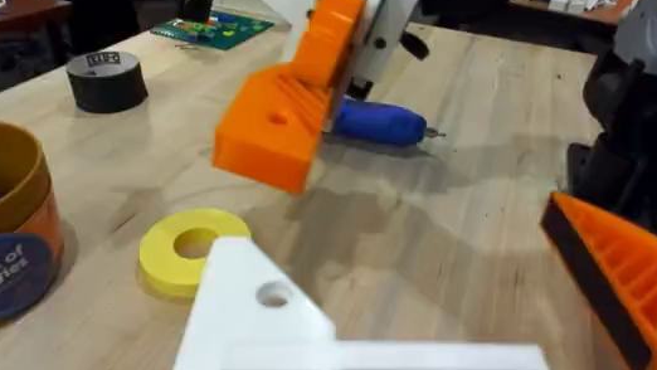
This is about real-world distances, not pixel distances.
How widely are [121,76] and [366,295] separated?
1.331 feet

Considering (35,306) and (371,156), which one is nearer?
(35,306)

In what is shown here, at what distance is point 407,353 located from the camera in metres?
0.100

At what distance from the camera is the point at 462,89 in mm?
689

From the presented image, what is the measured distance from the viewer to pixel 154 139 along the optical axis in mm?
526

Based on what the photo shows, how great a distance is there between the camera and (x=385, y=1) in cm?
27.8

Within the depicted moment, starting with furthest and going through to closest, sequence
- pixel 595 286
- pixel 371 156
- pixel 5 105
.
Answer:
1. pixel 5 105
2. pixel 371 156
3. pixel 595 286

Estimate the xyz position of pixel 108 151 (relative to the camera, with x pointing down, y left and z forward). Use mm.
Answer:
(-36, 239, 502)

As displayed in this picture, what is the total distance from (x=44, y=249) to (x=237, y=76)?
41.7 centimetres

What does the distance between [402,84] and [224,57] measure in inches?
11.26

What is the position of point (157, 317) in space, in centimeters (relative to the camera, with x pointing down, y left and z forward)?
(9.6, 12.3, 33.2)

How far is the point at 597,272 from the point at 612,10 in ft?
6.590

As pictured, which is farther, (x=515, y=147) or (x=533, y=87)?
(x=533, y=87)

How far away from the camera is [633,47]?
35.1cm

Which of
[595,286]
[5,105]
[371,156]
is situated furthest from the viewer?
[5,105]

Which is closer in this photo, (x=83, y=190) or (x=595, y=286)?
(x=595, y=286)

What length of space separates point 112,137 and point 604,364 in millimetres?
517

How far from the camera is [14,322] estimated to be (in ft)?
1.055

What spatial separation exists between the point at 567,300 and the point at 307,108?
0.289 m

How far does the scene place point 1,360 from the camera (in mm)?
299

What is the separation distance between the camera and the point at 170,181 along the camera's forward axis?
0.464 metres

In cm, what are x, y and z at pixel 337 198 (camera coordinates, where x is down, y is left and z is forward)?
(1.3, -1.0, 45.7)

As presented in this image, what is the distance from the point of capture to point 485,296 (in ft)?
1.203
